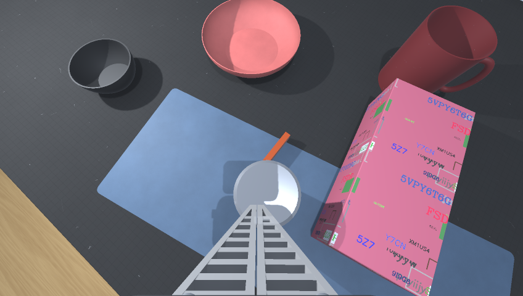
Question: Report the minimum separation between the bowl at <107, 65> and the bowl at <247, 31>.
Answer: about 12cm

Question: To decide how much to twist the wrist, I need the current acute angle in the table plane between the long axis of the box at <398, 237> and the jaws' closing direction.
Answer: about 61°

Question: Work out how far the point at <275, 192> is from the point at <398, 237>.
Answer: about 15cm

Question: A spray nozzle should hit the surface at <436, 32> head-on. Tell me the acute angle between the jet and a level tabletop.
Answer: about 0°

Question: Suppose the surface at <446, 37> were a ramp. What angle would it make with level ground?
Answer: about 90°

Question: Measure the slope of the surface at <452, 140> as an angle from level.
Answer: about 0°

